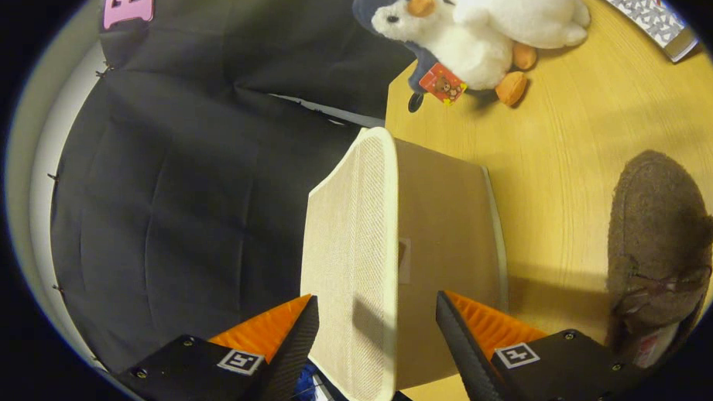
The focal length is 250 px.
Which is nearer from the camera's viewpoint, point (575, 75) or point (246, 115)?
point (575, 75)

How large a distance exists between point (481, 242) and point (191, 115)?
96.5 centimetres

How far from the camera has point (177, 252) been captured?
684 millimetres

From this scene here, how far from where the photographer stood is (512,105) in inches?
9.77

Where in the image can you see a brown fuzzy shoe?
[659, 231]

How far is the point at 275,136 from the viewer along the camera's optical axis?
84.3 centimetres

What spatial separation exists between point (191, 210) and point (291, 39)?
2.202ft

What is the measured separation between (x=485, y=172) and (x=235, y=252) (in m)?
0.781

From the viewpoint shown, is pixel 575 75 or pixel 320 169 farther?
pixel 320 169

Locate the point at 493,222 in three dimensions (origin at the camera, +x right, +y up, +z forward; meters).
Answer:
(0.148, -0.028, 0.246)

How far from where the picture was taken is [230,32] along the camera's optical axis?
0.491 m

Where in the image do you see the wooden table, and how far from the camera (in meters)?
(570, 138), 0.174 meters

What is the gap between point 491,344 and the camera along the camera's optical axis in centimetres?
7.6

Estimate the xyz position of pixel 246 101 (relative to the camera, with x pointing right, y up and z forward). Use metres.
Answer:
(-0.412, 0.412, 0.806)

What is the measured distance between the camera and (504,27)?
0.156 m

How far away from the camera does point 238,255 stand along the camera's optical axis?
0.769 metres

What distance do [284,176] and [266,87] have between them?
375 mm

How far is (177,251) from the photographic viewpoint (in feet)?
2.247

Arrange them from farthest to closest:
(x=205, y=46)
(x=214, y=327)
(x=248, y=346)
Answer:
1. (x=214, y=327)
2. (x=205, y=46)
3. (x=248, y=346)

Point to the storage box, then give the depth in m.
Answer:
(407, 247), 0.181 m
